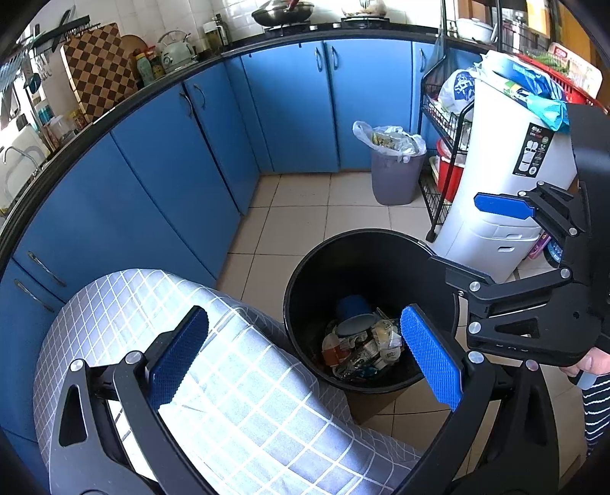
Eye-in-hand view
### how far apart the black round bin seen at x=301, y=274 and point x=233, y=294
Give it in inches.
approx. 27.0 in

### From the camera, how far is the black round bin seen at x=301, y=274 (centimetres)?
approx. 31.2 cm

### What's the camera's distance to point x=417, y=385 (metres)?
approx. 0.600 m

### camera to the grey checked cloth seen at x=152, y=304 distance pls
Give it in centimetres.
approx. 22.4 cm

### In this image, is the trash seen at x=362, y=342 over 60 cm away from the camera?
no

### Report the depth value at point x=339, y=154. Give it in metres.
approx. 1.177 m

